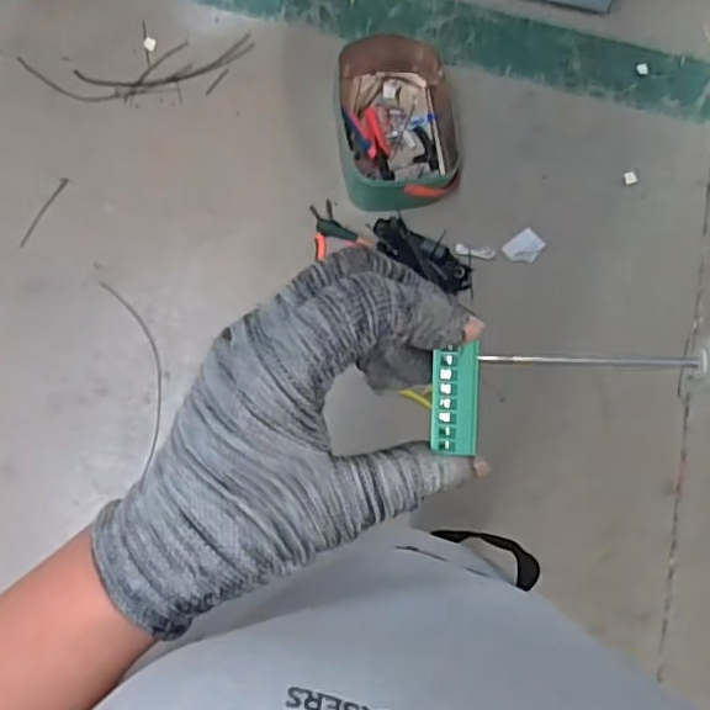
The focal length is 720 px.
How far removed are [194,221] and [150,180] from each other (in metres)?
0.12

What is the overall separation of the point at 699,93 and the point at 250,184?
972 mm

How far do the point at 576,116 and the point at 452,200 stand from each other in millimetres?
336

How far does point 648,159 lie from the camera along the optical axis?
4.931 ft

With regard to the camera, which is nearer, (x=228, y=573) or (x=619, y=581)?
(x=228, y=573)

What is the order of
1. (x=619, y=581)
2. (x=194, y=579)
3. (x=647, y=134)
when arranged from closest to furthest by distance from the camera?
(x=194, y=579) < (x=619, y=581) < (x=647, y=134)

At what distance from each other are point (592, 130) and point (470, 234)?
35.9cm

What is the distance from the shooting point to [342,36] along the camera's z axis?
149.8 centimetres

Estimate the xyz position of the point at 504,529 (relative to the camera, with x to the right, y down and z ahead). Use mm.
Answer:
(283, 330, 1368)

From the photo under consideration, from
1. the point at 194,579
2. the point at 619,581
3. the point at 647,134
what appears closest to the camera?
the point at 194,579

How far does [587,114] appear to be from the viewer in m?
1.50

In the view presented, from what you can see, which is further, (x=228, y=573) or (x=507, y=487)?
(x=507, y=487)

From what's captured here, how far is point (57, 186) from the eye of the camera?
138.3 cm

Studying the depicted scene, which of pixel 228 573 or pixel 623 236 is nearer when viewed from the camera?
pixel 228 573

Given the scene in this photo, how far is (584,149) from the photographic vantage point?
149.0cm

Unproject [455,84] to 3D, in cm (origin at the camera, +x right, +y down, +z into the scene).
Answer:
(19.7, -53.2, 142.1)

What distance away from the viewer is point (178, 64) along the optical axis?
1.45 m

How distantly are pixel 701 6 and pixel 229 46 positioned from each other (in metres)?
1.03

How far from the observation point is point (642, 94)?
5.028 ft

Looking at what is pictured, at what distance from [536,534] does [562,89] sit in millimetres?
923

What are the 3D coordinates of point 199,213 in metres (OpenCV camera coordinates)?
(-0.296, -0.268, 1.371)

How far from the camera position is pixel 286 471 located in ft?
0.75

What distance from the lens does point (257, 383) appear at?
217 millimetres
